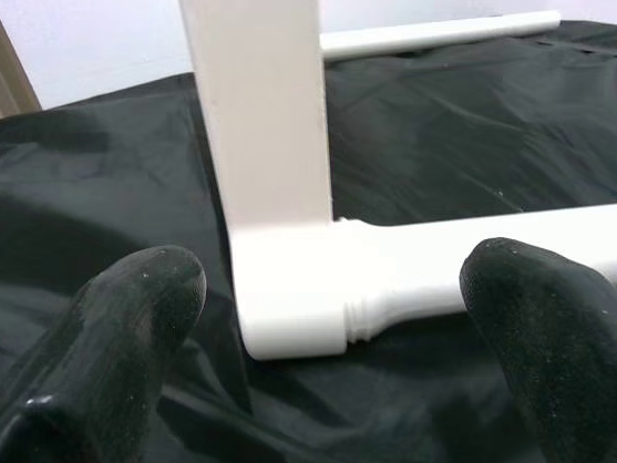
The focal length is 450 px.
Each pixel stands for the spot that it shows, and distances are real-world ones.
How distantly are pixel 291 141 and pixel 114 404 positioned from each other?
0.417 feet

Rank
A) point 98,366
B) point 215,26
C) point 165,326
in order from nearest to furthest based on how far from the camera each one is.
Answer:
point 98,366 < point 165,326 < point 215,26

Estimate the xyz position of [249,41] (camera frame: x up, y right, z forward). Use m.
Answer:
(0.064, -0.020, 0.151)

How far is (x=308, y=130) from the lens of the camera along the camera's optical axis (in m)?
0.170

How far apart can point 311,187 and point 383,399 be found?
0.282 feet

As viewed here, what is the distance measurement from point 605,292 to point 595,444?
2.2 centimetres

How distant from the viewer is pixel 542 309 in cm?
7.5

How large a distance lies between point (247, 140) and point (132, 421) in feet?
0.398

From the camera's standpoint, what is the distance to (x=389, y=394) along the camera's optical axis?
0.564 feet

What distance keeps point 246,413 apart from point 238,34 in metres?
0.133

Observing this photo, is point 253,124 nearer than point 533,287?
No

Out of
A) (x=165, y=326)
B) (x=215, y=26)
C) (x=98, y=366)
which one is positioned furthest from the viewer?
(x=215, y=26)

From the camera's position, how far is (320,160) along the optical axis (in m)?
0.176

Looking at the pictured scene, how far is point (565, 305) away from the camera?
0.070m

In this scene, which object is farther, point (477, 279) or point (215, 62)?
point (215, 62)

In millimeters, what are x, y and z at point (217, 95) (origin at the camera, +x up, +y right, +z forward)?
(48, -32, 160)

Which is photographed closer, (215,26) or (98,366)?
(98,366)

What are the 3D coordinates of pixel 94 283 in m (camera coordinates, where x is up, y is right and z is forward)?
(-0.009, -0.036, 0.074)

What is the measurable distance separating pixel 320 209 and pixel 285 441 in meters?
0.088

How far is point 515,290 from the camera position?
0.083m

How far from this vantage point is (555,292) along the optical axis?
7.2 centimetres

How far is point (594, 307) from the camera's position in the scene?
67mm

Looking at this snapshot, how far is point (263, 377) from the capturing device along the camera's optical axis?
17.7 centimetres
